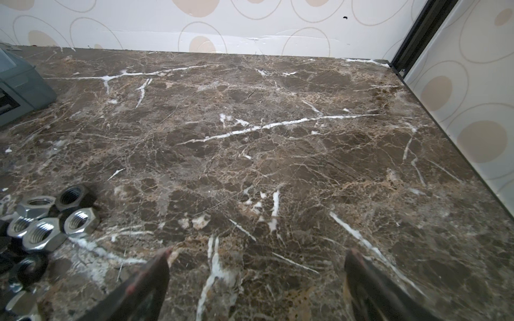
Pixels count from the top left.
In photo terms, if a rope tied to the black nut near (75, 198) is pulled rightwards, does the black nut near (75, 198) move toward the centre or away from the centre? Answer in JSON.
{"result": "toward the centre"}
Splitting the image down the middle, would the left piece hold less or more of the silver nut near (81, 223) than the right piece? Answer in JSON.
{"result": "more"}
